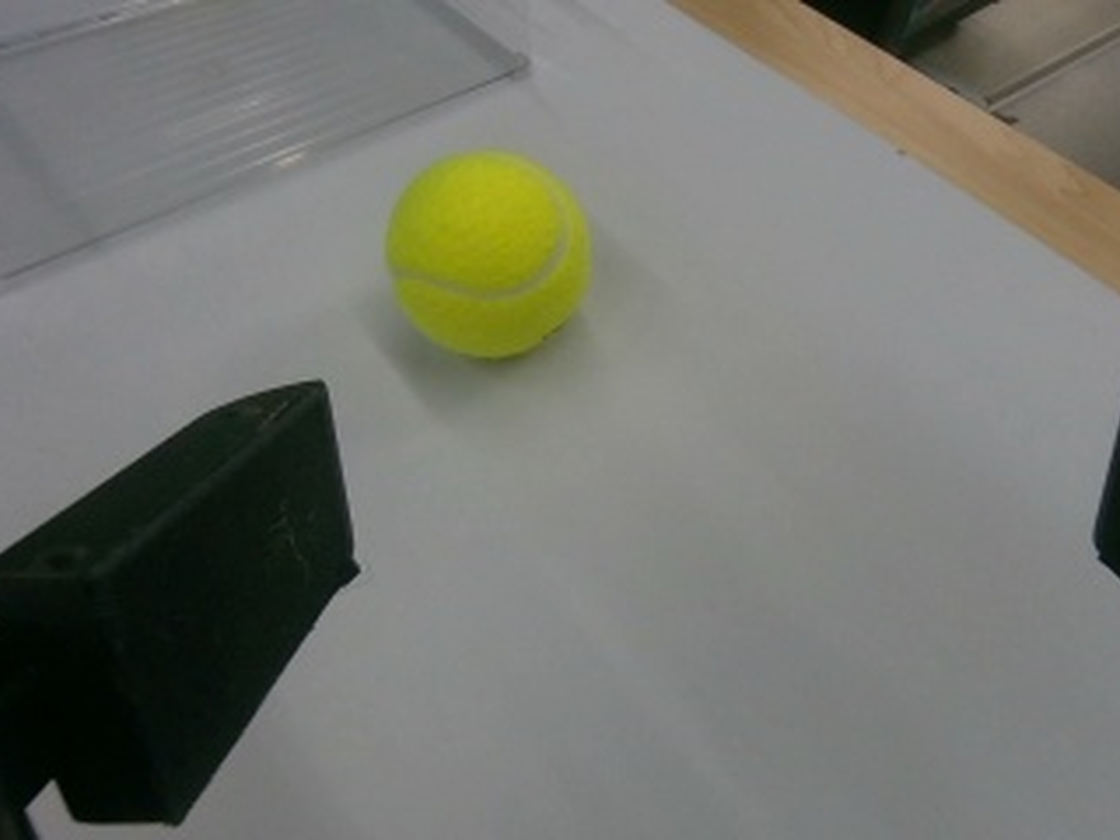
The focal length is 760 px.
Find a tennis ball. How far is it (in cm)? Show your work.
Pixel: (491, 236)
Edges: (386, 253), (589, 253)
Span in pixels = 589 - 386 = 203 px
True span: about 6.3 cm
Distance = focal length * true span / span in pixels = 760 * 6.3 / 203 = 23.6 cm
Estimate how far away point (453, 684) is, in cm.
20.8
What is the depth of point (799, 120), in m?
0.374
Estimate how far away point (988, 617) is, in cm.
23.3
